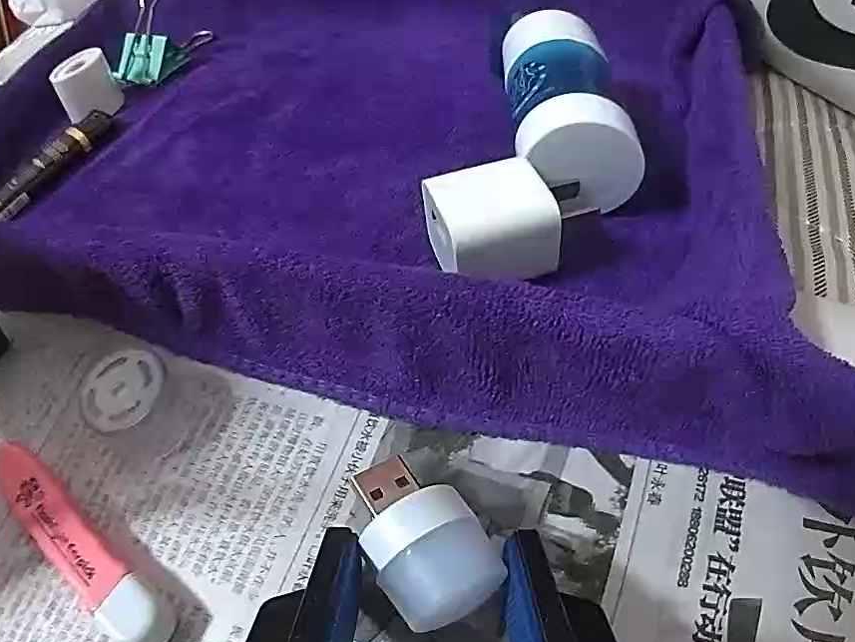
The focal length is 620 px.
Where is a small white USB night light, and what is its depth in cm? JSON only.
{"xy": [434, 560], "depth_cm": 10.8}
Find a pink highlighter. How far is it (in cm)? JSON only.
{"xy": [72, 550], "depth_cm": 12.6}
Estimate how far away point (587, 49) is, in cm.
16.8
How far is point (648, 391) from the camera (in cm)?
12.0
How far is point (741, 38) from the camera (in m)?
0.203
